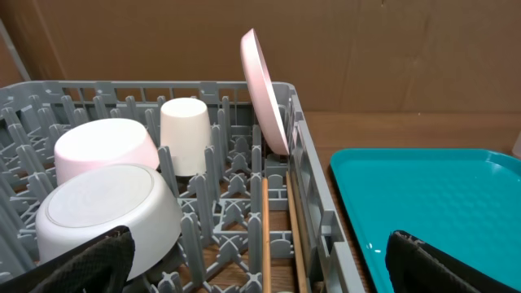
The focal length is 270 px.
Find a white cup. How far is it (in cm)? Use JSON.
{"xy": [185, 118], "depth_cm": 31.2}
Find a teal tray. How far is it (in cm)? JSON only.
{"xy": [440, 194], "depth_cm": 36.3}
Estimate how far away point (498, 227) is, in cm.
31.2
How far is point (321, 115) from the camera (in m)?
0.601
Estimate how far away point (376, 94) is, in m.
0.597
